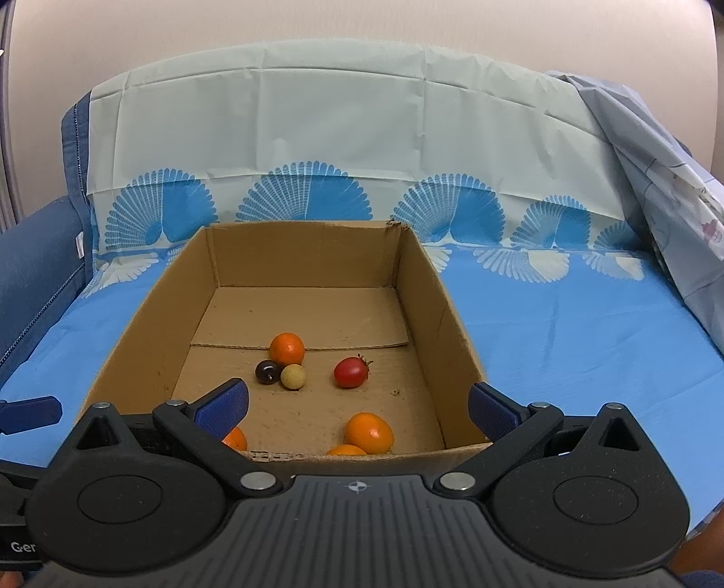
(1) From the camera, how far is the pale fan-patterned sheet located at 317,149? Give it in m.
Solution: Estimated at 0.591 m.
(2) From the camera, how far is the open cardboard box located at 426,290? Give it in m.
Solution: Estimated at 0.355 m.
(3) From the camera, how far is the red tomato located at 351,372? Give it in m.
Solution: Estimated at 0.333 m.
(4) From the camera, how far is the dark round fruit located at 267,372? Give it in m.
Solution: Estimated at 0.335 m.
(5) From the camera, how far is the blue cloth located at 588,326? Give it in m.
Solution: Estimated at 0.472 m.
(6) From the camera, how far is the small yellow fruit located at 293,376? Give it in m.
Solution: Estimated at 0.331 m.
